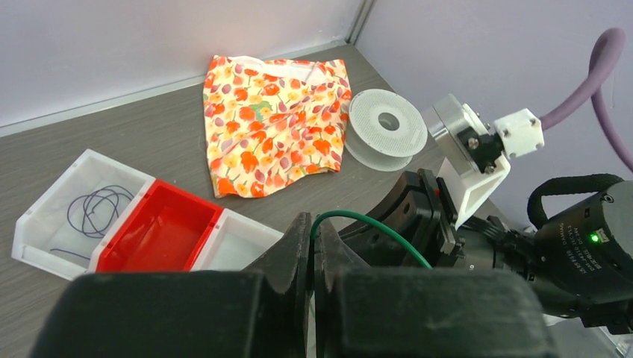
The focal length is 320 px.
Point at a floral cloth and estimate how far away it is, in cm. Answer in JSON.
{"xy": [275, 112], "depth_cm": 74.6}
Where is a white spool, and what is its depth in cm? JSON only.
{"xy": [387, 133], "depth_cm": 73.8}
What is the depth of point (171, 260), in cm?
54.5
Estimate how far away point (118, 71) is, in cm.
64.2
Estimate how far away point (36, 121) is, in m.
0.601
